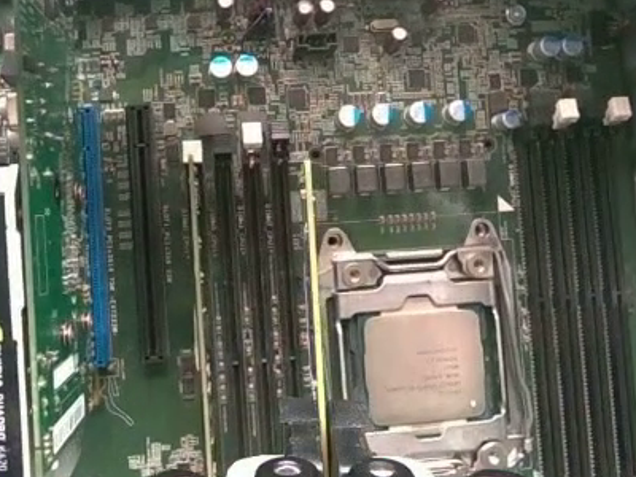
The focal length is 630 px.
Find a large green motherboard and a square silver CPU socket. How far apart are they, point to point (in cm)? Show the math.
Large green motherboard: pixel (105, 191), depth ≈ 22.8 cm
Square silver CPU socket: pixel (423, 355), depth ≈ 22.7 cm
Offset across the image ≈ 12.9 cm
Depth offset = 22.8 - 22.7 = 0.1 cm
Straight-line distance = √(offset across the image² + depth offset²) = √(12.9² + 0.1²) = 12.9 cm
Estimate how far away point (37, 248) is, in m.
0.163
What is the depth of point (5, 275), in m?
0.157
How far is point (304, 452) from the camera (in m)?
0.135
